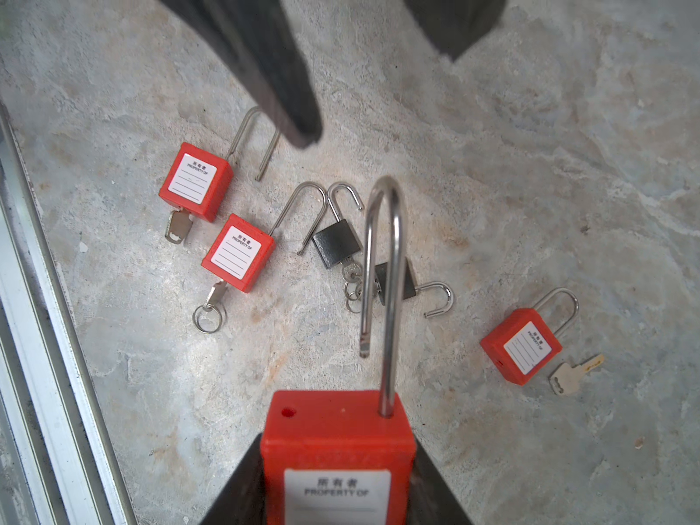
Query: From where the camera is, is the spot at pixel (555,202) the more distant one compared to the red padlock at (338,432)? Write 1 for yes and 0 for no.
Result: 1
